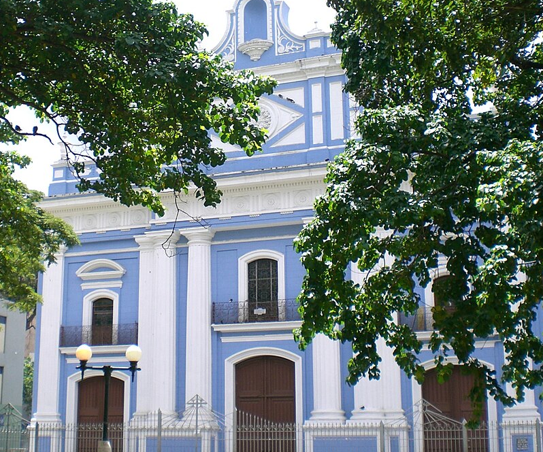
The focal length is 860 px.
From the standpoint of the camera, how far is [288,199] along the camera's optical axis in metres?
25.5

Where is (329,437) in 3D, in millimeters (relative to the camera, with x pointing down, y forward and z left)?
(5777, 23673, -1585)

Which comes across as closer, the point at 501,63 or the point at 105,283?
the point at 501,63

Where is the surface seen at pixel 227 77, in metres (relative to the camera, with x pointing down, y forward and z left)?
(-2.16, 12.51, 0.64)

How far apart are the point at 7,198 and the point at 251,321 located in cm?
1076

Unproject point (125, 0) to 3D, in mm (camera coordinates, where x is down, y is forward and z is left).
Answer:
(-3088, 11683, 1995)

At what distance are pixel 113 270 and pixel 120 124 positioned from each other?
15.2m

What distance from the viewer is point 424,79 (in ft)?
40.8

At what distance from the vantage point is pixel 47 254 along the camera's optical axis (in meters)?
19.9

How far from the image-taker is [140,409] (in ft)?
84.7

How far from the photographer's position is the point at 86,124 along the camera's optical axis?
13083mm

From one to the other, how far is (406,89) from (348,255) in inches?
106

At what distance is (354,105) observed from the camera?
25.6 meters

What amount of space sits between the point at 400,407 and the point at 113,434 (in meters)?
8.64

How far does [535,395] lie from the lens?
23.0 metres

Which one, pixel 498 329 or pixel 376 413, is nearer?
pixel 498 329

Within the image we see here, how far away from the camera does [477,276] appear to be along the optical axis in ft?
38.8

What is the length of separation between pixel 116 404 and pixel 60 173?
7.87 m

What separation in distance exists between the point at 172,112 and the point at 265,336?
1424cm

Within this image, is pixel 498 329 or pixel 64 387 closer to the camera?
pixel 498 329

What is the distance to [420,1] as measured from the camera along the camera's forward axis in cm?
1149
